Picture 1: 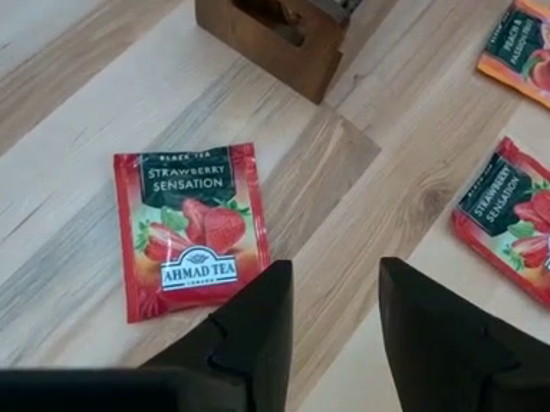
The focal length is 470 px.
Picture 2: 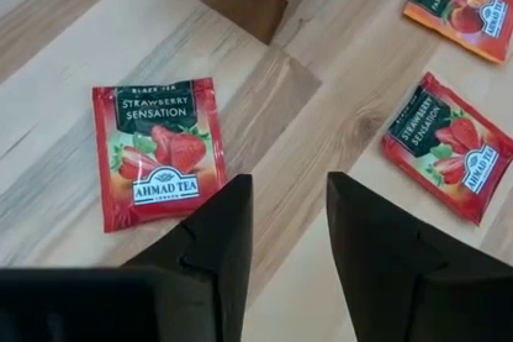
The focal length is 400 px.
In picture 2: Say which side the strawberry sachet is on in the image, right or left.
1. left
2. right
2
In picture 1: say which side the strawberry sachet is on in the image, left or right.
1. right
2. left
2
